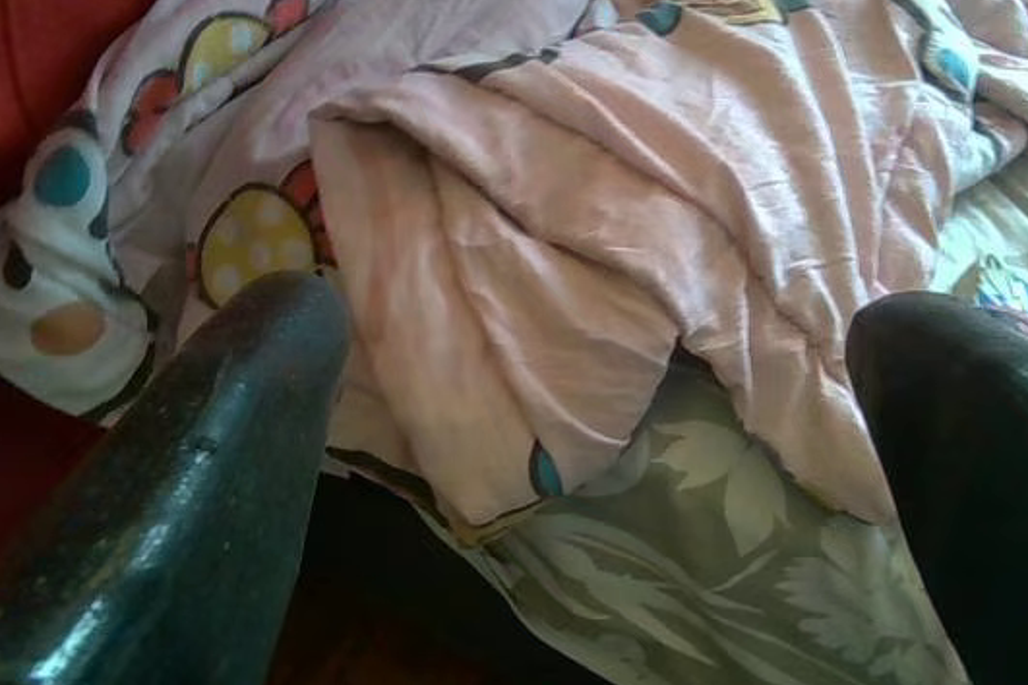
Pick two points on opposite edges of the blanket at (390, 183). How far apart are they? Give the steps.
Actual size ≈ 56.1 cm
Edge pixels: (19, 198), (1010, 160)
Apparent size = sqrt((1010 - 19)^2 + (198 - 160)^2) = 992 px
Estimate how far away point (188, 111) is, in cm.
39.0
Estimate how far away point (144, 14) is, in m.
0.410
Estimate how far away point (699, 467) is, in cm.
37.3
